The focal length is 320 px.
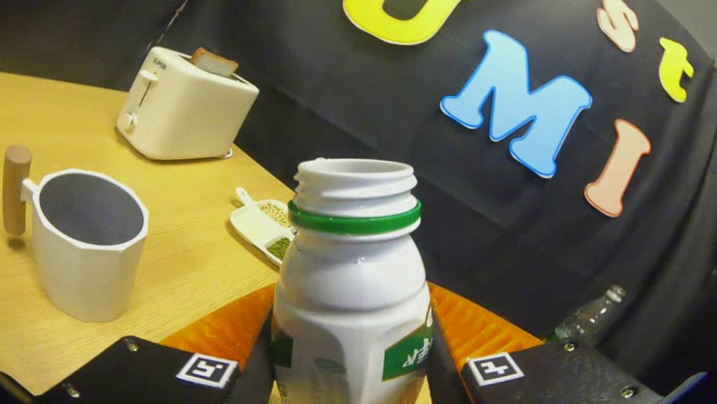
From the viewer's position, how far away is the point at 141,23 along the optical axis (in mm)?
629

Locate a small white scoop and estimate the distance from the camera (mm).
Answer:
(260,223), 441 mm

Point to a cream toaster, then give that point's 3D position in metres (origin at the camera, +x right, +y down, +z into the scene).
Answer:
(183, 108), at (-0.257, -0.147, 0.394)

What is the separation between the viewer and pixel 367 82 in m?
0.670

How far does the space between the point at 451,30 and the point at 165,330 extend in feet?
2.631

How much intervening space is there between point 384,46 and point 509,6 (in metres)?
0.355

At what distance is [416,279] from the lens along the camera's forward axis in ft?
0.323

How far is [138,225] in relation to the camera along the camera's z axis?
16.5 centimetres

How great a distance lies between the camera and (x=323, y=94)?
690 mm

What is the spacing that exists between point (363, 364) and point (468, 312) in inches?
1.96

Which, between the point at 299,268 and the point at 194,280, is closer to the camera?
the point at 299,268

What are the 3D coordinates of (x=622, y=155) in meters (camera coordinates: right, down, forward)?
(0.702, -0.108, 0.618)

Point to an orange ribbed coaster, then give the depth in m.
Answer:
(477, 328), 0.103 m

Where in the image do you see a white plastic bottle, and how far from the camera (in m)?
(349, 303), 0.088 m

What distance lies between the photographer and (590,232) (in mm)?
672

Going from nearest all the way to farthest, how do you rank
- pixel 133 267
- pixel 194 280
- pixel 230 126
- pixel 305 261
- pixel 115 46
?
pixel 305 261
pixel 133 267
pixel 194 280
pixel 230 126
pixel 115 46

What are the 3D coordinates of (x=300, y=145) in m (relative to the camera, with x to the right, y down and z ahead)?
(-0.136, -0.149, 0.722)

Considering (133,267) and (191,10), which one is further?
(191,10)

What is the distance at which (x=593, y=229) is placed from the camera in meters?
0.670

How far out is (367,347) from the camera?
8.9cm

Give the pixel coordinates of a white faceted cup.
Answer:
[88, 247]

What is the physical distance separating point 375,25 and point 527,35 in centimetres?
38.0
